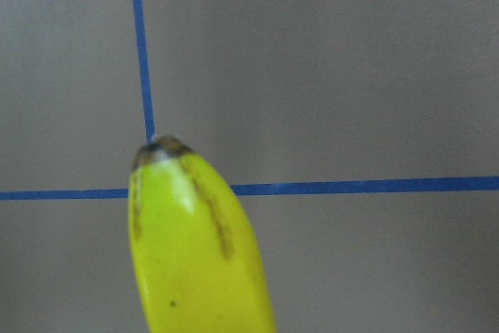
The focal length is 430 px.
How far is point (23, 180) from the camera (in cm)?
51.2
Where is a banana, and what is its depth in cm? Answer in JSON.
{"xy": [194, 246], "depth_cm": 10.9}
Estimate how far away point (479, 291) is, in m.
0.320
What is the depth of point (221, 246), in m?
0.110
